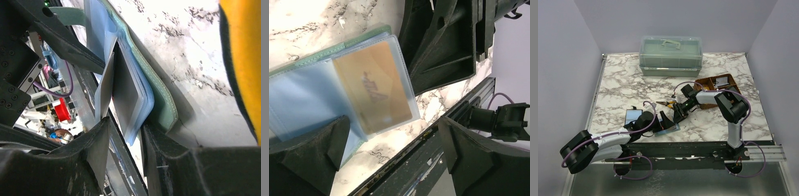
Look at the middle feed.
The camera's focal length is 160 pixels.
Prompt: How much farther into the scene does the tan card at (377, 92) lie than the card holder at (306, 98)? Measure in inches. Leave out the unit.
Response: 0.8

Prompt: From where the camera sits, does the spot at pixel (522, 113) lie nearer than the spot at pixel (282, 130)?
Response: No

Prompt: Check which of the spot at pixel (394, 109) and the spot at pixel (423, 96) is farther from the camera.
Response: spot at pixel (423, 96)

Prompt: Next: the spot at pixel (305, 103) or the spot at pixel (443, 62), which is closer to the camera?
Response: spot at pixel (305, 103)

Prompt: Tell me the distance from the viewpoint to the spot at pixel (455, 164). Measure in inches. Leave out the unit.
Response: 4.4

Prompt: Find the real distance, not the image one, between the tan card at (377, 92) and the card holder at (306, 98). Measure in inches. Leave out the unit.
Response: 2.3

